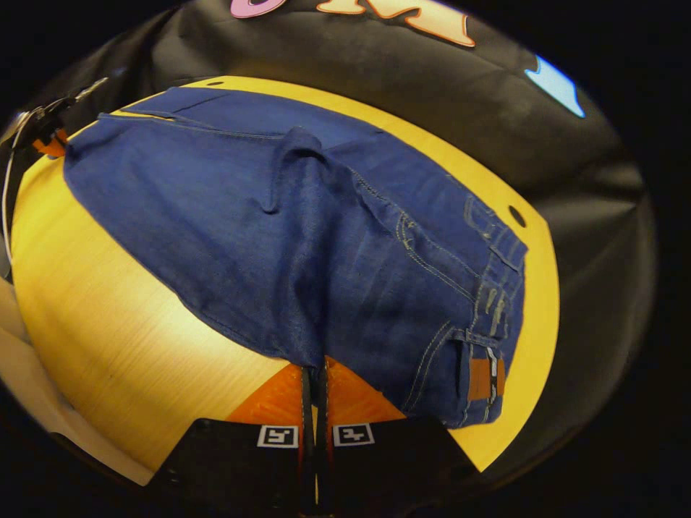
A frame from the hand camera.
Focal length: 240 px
<question>From where this photo was taken, how far away is the waist at pixel [489, 303] (centimetres)? No need to be exact. Reply in plain English.</question>
<answer>20cm, roughly.</answer>
<question>From where this photo was taken, how far away is the spot at [336, 235] (centimetres)? No need to be exact. Reply in plain English.</question>
<answer>19cm, roughly.</answer>
<question>From where this photo was taken, how far away is the spot at [252, 201] (centimetres)? No need to be exact. Reply in plain English.</question>
<answer>19cm, roughly.</answer>
<question>From where this photo was taken, how far away is the spot at [414, 182] (centimetres)? No need to be exact. Reply in plain English.</question>
<answer>28cm, roughly.</answer>
<question>From where this photo was taken, how far away is the spot at [382, 333] (centimetres)? No need to be exact. Reply in plain English.</question>
<answer>16cm, roughly.</answer>
<question>From where this photo was taken, how far away is the spot at [219, 236] (centimetres)? No need to be exact. Reply in plain English.</question>
<answer>17cm, roughly.</answer>
<question>How far from the camera would you say the spot at [120, 331] is (centimetres)? No need to be exact. Reply in plain English.</question>
<answer>The camera is 11cm from the spot at [120, 331].</answer>
